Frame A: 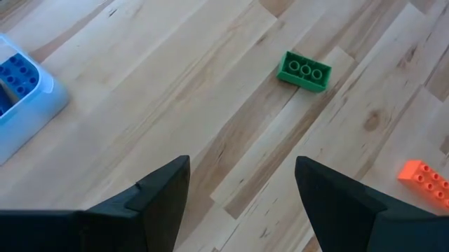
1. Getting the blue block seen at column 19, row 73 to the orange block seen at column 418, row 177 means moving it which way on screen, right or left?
right
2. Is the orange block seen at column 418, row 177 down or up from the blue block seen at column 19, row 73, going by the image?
down
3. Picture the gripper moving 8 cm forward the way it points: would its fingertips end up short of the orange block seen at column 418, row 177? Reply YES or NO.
YES
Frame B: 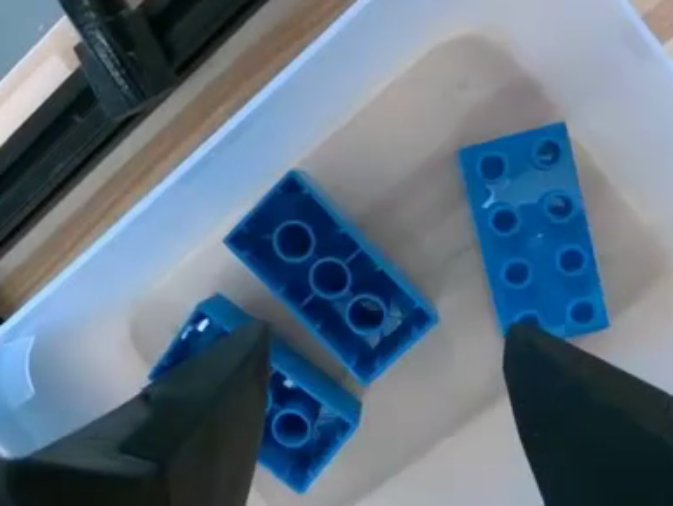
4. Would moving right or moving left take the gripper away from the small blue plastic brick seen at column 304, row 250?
right
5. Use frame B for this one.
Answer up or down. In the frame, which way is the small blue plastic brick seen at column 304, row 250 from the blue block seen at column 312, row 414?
up
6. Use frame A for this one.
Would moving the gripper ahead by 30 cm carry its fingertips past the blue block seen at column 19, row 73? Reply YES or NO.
YES
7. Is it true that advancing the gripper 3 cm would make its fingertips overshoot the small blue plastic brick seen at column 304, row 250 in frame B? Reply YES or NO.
NO
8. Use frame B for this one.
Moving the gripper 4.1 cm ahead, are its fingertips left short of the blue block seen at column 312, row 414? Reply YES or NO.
YES
